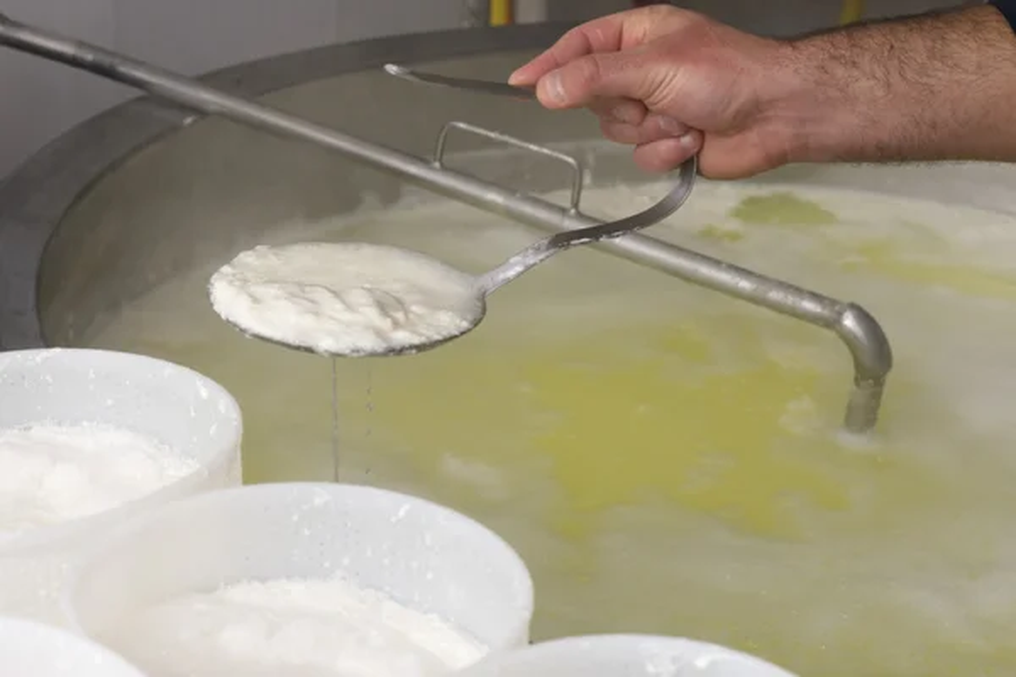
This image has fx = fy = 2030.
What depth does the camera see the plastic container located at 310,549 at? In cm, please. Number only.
91.3
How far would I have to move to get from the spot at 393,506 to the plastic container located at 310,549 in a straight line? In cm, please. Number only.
4.4
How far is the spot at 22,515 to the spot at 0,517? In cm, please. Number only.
1.0
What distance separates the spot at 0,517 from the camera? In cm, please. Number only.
92.8
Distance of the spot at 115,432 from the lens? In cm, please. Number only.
97.1
